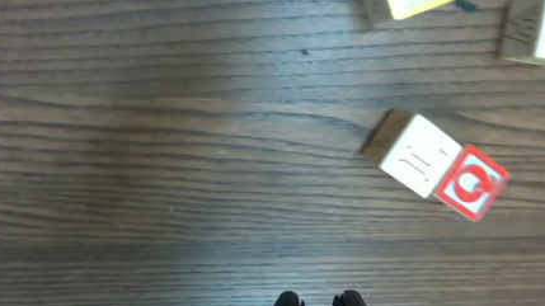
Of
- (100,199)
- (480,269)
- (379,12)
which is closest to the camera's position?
(379,12)

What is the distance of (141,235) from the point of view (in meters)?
0.212

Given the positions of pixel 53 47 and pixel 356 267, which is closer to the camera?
pixel 53 47

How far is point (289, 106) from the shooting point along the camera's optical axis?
20.6 centimetres

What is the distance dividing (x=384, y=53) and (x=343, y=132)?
0.147ft

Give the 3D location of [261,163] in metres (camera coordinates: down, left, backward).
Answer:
(0.005, 0.005, -0.211)

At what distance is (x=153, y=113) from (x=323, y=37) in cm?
8.9

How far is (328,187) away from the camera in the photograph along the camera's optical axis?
0.216 m

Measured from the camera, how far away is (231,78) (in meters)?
0.202

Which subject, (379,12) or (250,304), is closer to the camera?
(379,12)

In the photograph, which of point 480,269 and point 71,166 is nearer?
point 71,166

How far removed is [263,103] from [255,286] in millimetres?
98

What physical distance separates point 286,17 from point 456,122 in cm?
10.6

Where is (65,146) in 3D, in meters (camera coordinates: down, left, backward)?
(-0.003, 0.095, -0.201)

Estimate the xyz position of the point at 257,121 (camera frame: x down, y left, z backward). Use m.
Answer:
(-0.016, 0.007, -0.207)

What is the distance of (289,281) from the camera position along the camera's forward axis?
224mm

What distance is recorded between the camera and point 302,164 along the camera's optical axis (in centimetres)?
21.3

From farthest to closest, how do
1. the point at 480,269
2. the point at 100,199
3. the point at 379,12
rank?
the point at 480,269, the point at 100,199, the point at 379,12

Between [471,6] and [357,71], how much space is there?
0.226 ft

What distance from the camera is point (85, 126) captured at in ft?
0.657

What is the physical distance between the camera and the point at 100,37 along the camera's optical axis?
7.64 inches

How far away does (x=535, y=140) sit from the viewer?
22.2cm

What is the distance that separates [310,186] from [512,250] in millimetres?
134
